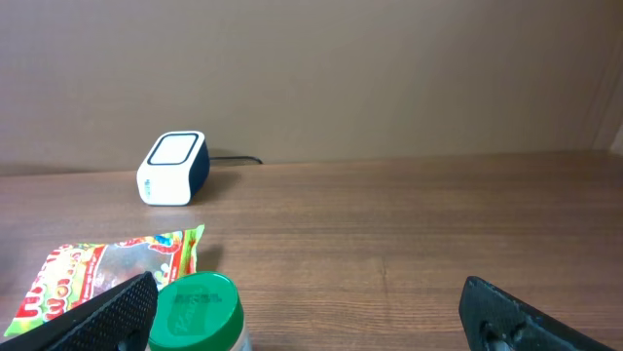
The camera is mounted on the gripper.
measured depth of the point at (146, 79) (mm) = 574
can see the green-lidded jar = yes
the point at (439, 270) or the point at (368, 29) in front = point at (439, 270)
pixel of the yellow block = not visible
